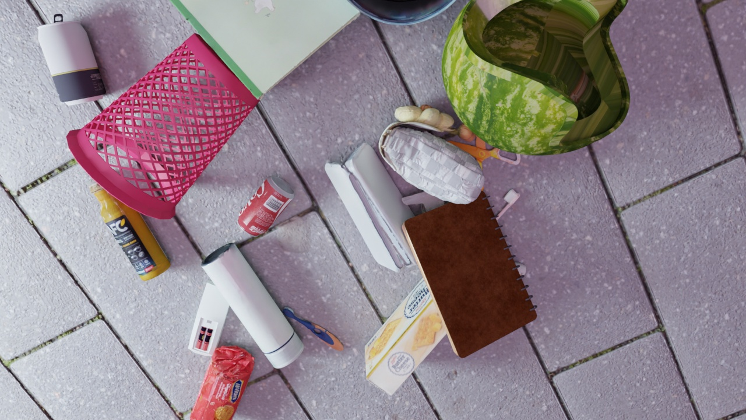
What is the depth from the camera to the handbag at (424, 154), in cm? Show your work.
Edge pixels: (389, 125), (474, 200)
Actual size across the view ~ 17.4 cm
Size in pixels = sqrt((474 - 389)**2 + (200 - 125)**2) = 113 px
Focal length ~ 530 px
Depth = focal length * actual size / size in pixels = 530 * 17.4 / 113 = 81.6 cm
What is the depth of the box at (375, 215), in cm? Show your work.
Edge pixels: (349, 156), (410, 265)
Actual size across the view ~ 20.2 cm
Size in pixels = sqrt((410 - 349)**2 + (265 - 156)**2) = 125 px
Depth = focal length * actual size / size in pixels = 530 * 20.2 / 125 = 85.6 cm
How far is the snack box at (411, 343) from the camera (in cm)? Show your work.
Edge pixels: (435, 302), (367, 380)
Actual size across the view ~ 17.6 cm
Size in pixels = sqrt((435 - 367)**2 + (380 - 302)**2) = 103 px
Depth = focal length * actual size / size in pixels = 530 * 17.6 / 103 = 90.6 cm
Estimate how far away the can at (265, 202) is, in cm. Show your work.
Edge pixels: (285, 180), (245, 231)
Actual size across the view ~ 10.6 cm
Size in pixels = sqrt((285 - 245)**2 + (231 - 180)**2) = 65 px
Depth = focal length * actual size / size in pixels = 530 * 10.6 / 65 = 86.4 cm
